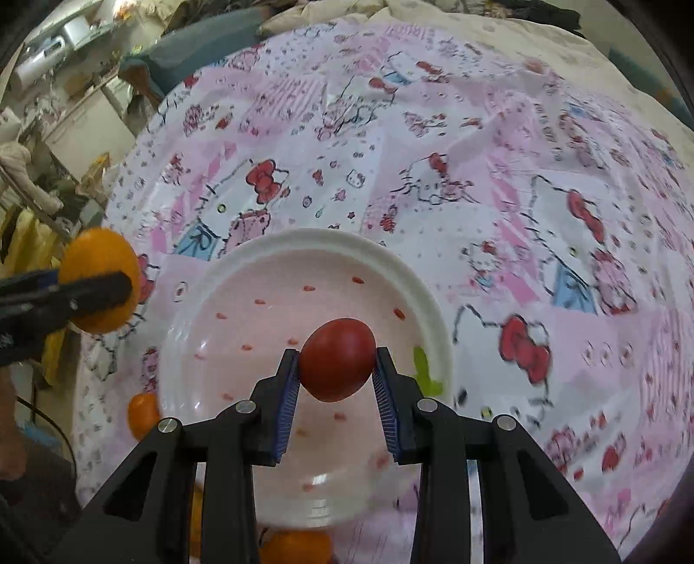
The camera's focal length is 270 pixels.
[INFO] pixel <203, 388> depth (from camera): 17 centimeters
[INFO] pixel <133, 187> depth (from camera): 29 centimeters
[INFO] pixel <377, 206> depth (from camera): 21 centimeters
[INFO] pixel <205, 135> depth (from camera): 29 centimeters
